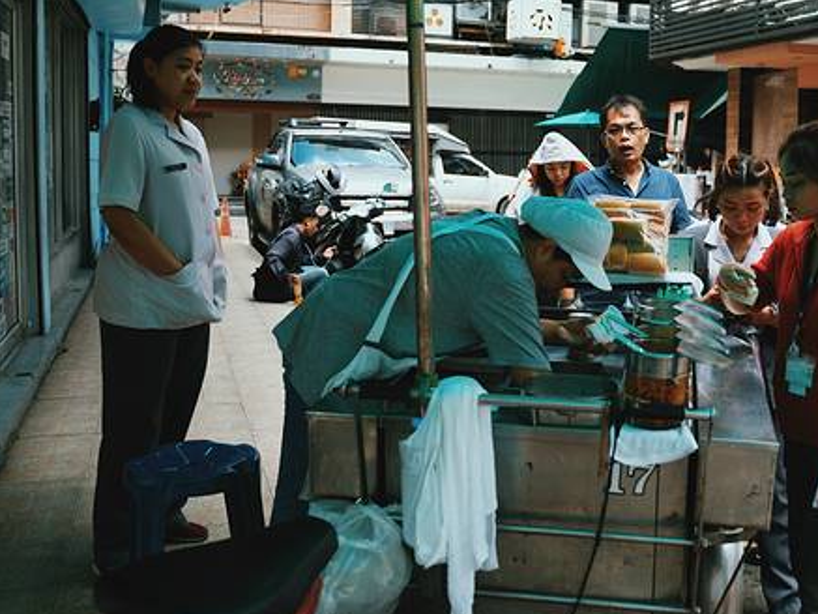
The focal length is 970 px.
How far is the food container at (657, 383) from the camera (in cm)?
230.3
